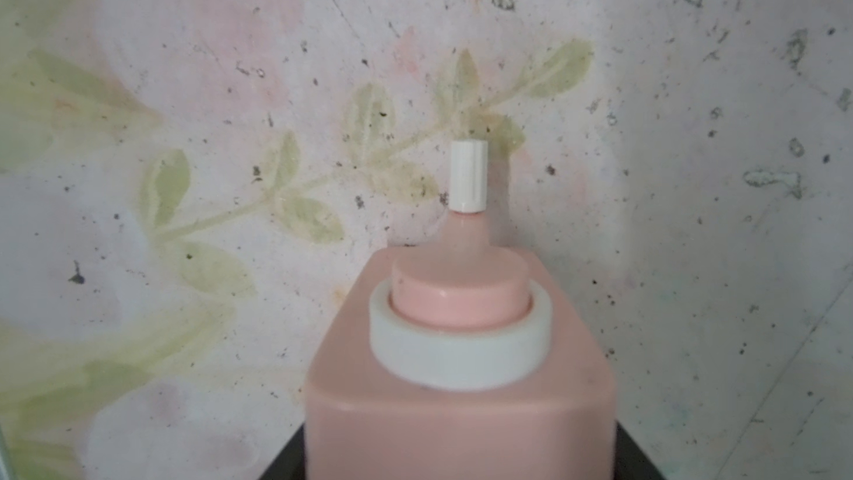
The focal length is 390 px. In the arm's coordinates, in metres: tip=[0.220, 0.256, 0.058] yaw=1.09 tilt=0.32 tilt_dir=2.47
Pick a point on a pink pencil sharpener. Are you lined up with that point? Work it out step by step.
Pink pencil sharpener: pixel (461, 433)
Spot straight below the gripper: (445, 323)
Error right in the image ≈ -0.001 m
Error up in the image ≈ 0.020 m, after correcting for the viewing angle (in raw pixels, the point is below the landing spot)
Image right, in the arm's axes = (cos(yaw), sin(yaw)) = (cos(1.09), sin(1.09)) = (0.462, 0.887)
Image up, in the arm's axes = (-sin(yaw), cos(yaw)) = (-0.887, 0.462)
Move = error right × image right + error up × image up = -0.001 × (0.462, 0.887) + 0.020 × (-0.887, 0.462) = (-0.018, 0.008) m
New position = tip + move = (0.220, 0.256) + (-0.018, 0.008) = (0.202, 0.264) m
Length of the move = √((-0.018)² + 0.008²) = 0.01970 m
Lined up (within 0.02 m)? 0.01970 < 0.02, so yes
